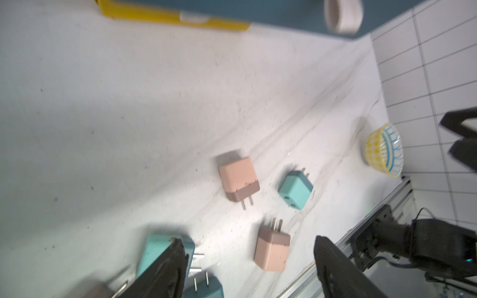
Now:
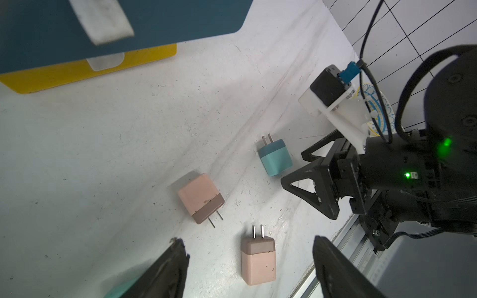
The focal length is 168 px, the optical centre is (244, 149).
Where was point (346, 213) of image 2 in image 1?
[343, 231]
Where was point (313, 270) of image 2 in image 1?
[310, 270]
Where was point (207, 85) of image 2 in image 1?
[262, 73]
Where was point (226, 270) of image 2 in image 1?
[242, 250]
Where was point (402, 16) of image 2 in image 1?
[431, 74]
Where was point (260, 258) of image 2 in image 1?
[276, 249]
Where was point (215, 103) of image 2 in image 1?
[265, 93]
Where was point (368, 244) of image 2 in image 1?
[353, 262]
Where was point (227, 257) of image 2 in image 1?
[245, 240]
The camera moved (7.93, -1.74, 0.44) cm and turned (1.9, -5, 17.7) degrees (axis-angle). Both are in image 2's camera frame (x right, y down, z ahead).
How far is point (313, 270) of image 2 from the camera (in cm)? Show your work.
Same point in image 1: (310, 270)
Lens distortion: small, but non-square pixels can throw off triangulation
Depth ≈ 26.2 cm
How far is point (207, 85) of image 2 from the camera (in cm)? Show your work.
Same point in image 1: (262, 73)
Lens distortion: small, but non-square pixels can throw off triangulation
Depth ≈ 27.2 cm
